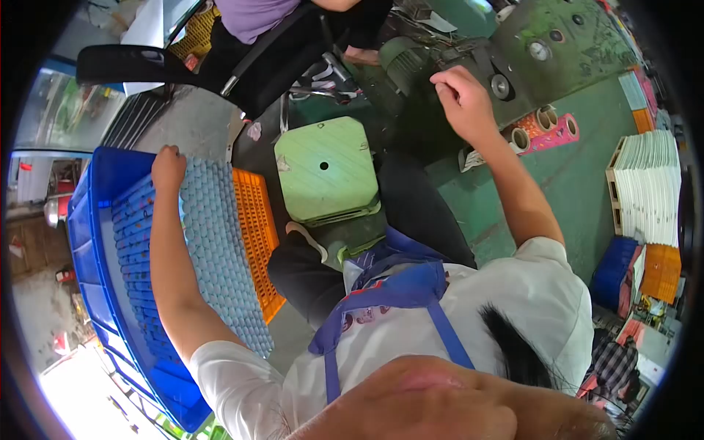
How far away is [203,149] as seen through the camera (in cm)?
111.0

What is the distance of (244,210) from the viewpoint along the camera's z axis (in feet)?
2.787

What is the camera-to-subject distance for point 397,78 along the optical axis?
2.666 feet

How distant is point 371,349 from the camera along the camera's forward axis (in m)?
0.232

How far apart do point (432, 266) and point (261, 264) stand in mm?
760

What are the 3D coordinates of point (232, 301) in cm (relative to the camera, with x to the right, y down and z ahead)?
(-32.6, 21.3, 52.7)

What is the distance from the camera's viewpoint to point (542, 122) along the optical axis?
0.608 metres

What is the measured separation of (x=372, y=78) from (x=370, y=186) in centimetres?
65.3

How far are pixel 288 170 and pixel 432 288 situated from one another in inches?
20.83

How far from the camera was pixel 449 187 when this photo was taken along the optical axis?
1212mm

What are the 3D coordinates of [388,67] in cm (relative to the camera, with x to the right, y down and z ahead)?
(15.5, -67.3, 80.0)

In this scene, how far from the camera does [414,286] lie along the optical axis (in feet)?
0.934

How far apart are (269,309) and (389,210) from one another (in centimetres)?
65.7

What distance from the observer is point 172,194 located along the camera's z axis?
0.300 metres

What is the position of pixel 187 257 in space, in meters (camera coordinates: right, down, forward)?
(-0.275, 0.058, 0.298)

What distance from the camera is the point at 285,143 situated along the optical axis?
627mm
